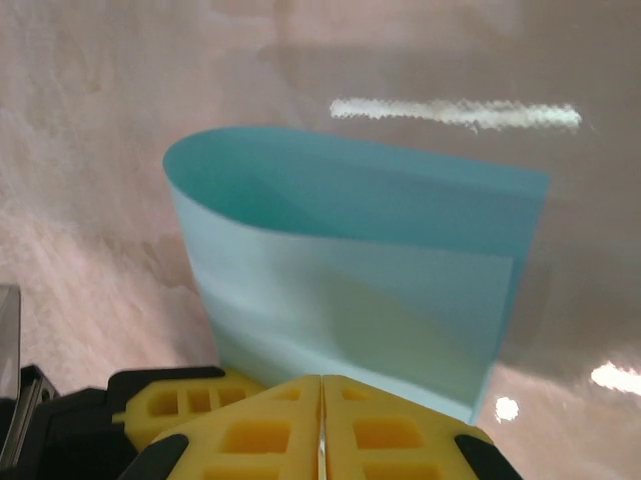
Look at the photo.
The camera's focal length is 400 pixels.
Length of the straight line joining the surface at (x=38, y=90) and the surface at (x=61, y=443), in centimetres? About 16.2 cm, straight-line.
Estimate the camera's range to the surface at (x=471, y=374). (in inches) 3.9 in or so.
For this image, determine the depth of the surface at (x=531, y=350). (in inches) The depth is 3.5 in.
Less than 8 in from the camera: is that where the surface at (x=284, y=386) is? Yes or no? Yes.
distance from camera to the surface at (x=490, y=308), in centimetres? The depth is 9.1 cm.
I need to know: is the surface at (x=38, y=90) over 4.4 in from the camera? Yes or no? Yes.
